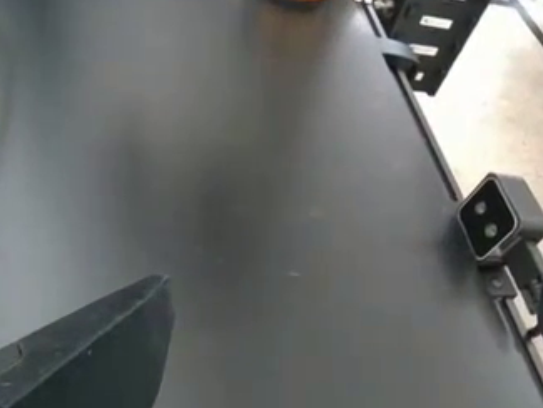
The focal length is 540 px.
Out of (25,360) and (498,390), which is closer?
(25,360)

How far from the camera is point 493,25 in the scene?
2.57 meters

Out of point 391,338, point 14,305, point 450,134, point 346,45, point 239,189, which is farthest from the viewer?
point 450,134

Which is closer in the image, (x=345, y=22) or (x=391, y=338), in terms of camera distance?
(x=391, y=338)

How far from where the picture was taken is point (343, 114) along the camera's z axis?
0.42 metres

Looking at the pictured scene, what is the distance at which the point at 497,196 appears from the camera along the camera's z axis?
332mm

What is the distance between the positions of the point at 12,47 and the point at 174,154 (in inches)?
5.57

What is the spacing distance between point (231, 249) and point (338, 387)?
0.10 m

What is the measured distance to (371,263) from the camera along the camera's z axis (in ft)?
1.09

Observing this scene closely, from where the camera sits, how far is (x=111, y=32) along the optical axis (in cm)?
42.1

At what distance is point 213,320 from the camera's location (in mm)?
284

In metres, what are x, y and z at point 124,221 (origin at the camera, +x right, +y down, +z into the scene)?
(-0.082, 0.010, 0.312)

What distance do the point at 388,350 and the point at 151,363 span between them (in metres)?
0.22

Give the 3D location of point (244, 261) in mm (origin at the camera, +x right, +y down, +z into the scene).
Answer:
(-15, 33, 313)

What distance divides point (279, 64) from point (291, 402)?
0.910 feet

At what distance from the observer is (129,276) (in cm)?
29.1

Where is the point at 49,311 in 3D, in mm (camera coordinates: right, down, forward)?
(-107, 52, 269)

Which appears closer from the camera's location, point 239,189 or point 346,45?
point 239,189

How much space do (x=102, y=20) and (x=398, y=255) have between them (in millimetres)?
286

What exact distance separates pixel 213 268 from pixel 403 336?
114 mm

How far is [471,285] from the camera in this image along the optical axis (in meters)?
0.34

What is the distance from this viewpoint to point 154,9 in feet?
1.49

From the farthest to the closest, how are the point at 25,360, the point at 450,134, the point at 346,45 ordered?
the point at 450,134 → the point at 346,45 → the point at 25,360
